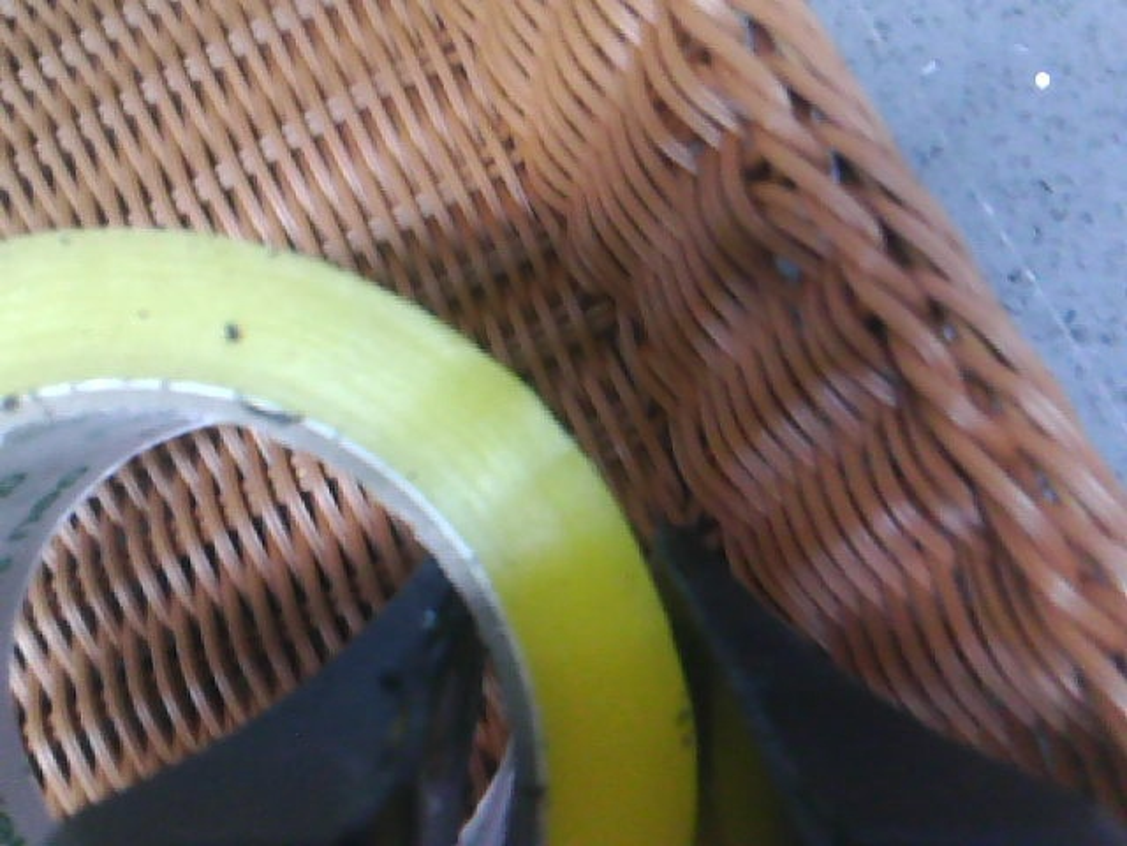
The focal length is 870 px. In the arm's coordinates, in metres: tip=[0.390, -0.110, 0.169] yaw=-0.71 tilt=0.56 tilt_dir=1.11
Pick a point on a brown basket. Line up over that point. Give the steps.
Brown basket: pixel (655, 198)
Spot straight below the gripper: (561, 635)
Gap right in the image ≈ 0.011 m
Gap up in the image ≈ 0.070 m
Image right, in the arm's axes = (cos(yaw), sin(yaw)) = (cos(-0.71), sin(-0.71)) = (0.758, -0.652)
Image up, in the arm's axes = (-sin(yaw), cos(yaw)) = (0.652, 0.758)
Move = gap right * image right + gap up * image up = 0.011 * (0.758, -0.652) + 0.070 * (0.652, 0.758) = (0.054, 0.046) m
New position = tip + move = (0.390, -0.110) + (0.054, 0.046) = (0.444, -0.064) m
Length of the move = sqrt(0.054^2 + 0.046^2) = 0.071 m
Already lined up (within 0.02 m)? 0.071 >= 0.02, so no
